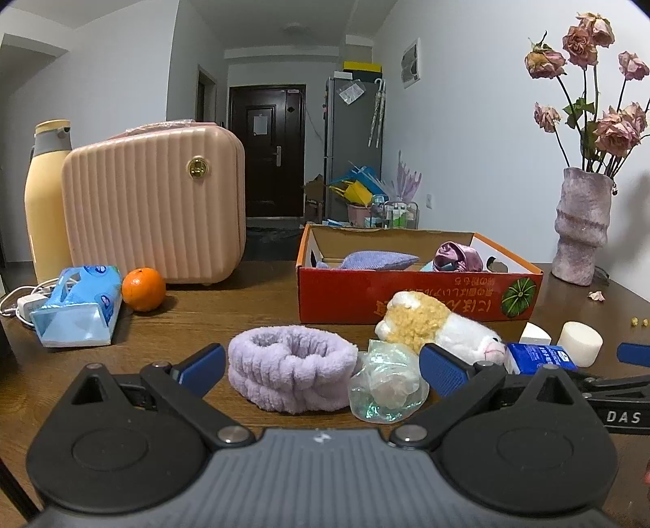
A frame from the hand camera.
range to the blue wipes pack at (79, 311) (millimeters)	249
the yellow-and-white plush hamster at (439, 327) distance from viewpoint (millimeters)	228
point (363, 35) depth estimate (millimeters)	2796
